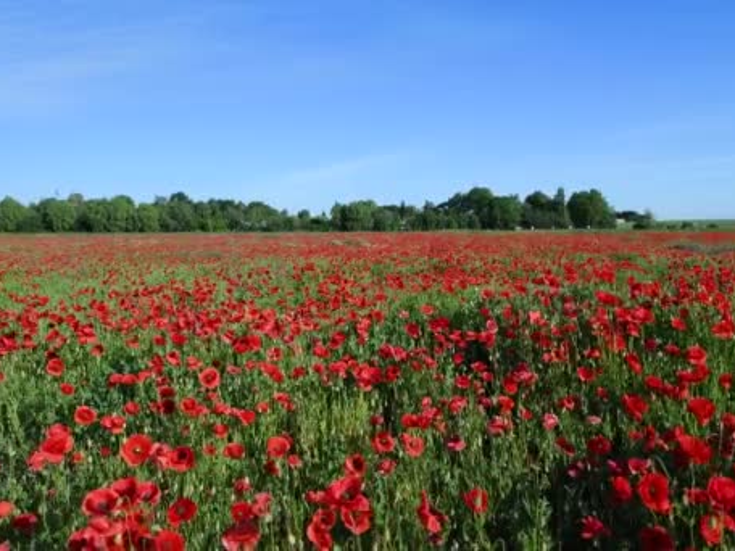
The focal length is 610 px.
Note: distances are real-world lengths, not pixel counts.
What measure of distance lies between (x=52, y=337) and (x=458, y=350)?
342cm

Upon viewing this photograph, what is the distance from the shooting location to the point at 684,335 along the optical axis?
4764 millimetres

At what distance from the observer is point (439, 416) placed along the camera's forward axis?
126 inches

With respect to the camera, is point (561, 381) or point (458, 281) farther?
point (458, 281)

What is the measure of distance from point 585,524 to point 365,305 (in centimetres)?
468

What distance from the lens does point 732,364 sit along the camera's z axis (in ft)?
13.9

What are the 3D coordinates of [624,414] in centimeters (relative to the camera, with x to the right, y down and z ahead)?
(148, 80, 348)

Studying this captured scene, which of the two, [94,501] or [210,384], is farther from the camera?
[210,384]

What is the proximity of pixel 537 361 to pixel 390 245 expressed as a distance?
1908 cm

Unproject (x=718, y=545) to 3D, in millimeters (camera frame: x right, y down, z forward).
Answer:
(1252, 965, 2165)

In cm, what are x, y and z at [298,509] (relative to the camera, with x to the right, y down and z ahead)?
(-30, 103, 268)

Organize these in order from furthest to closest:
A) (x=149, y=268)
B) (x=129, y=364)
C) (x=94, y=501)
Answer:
(x=149, y=268)
(x=129, y=364)
(x=94, y=501)

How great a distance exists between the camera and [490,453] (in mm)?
3250

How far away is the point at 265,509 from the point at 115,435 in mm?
1759

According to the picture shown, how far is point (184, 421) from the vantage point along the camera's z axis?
3492 mm

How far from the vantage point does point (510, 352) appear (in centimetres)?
508

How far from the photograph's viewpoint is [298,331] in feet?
16.9

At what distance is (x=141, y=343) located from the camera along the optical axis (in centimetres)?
553

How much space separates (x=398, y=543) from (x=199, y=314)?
3545 millimetres

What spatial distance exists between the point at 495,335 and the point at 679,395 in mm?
1942

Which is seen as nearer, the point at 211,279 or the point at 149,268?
the point at 211,279

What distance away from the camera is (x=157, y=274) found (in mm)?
13517

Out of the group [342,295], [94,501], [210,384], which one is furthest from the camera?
[342,295]
